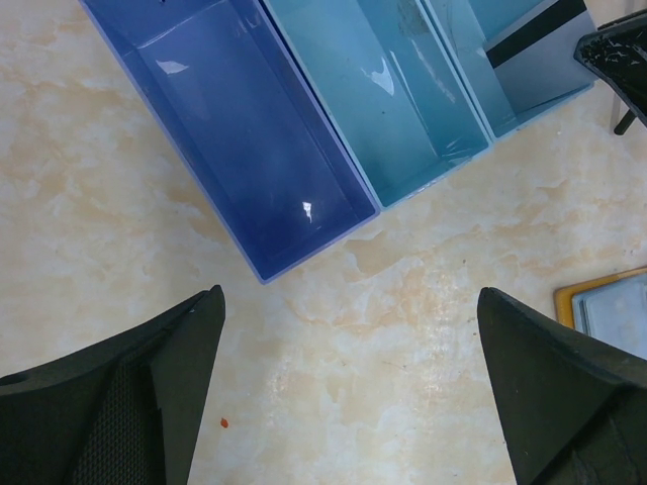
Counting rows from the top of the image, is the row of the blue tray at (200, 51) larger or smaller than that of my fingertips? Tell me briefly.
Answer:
The row number is smaller for the blue tray at (200, 51).
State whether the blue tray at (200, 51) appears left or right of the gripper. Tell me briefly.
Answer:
With the gripper as reference, the blue tray at (200, 51) sits to the left.
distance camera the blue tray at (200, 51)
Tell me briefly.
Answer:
The blue tray at (200, 51) lies at roughly 279 millimeters from the camera.
